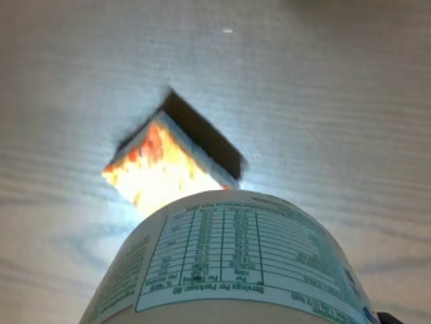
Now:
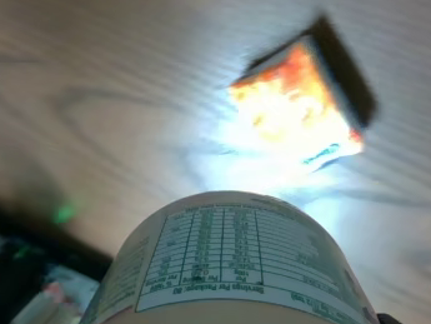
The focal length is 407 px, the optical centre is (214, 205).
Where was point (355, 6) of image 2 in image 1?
[195, 79]
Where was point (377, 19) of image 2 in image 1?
[217, 86]
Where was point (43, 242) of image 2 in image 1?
out of view
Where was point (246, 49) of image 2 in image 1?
[111, 133]
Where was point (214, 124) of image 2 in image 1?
[101, 207]
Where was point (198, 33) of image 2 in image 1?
[61, 127]
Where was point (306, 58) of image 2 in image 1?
[165, 131]
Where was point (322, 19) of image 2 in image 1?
[171, 95]
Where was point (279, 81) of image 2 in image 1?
[145, 158]
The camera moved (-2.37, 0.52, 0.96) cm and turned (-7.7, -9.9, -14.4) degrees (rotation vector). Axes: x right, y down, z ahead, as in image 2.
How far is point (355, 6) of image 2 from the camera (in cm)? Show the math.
In image 1: (195, 79)
Lens distortion: small
With the camera's turn undone = (195, 79) rotated by (7.7, 9.9, 14.4) degrees = (307, 23)
Parallax in x = 307 − 355 = -48 px
Pixels from centre = 307 − 214 = 93 px
Depth = (focal length × move right − pixels from centre × move ahead) ÷ parallax = (407 × (-2.37) − 93 × 0.96) ÷ (-48) = (-964.59 − 89.28) ÷ (-48) = -1053.87 ÷ (-48) = 22.0 cm
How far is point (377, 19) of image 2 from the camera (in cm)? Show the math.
In image 1: (217, 86)
Lens distortion: small
With the camera's turn undone = (217, 86) rotated by (7.7, 9.9, 14.4) degrees = (329, 35)
Parallax in x = 329 − 377 = -48 px
Pixels from centre = 329 − 214 = 115 px
Depth = (focal length × move right − pixels from centre × move ahead) ÷ parallax = (407 × (-2.37) − 115 × 0.96) ÷ (-48) = (-964.59 − 110.4) ÷ (-48) = -1074.99 ÷ (-48) = 22.4 cm
